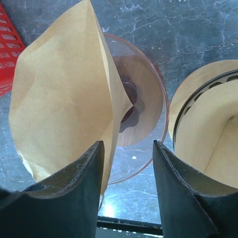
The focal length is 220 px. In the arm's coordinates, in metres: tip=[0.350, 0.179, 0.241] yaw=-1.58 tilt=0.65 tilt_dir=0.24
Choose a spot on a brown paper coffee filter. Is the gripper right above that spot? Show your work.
Brown paper coffee filter: at (65, 95)
Where the gripper would land: (143, 116)
Error right in the image: about -0.041 m
Error up in the image: about 0.035 m
Image right, in the arm's axes = (cos(yaw), sin(yaw)) = (cos(-1.58), sin(-1.58)) = (-0.009, -1.000)
Image up, in the arm's axes = (-sin(yaw), cos(yaw)) = (1.000, -0.009)
Move = error right * image right + error up * image up = -0.041 * (-0.009, -1.000) + 0.035 * (1.000, -0.009) = (0.035, 0.041) m
Goal = tip + move = (0.350, 0.179) + (0.035, 0.041) = (0.385, 0.220) m
Length of the move = sqrt(0.035^2 + 0.041^2) = 0.054 m
Lined up (within 0.02 m)? 0.054 >= 0.02, so no
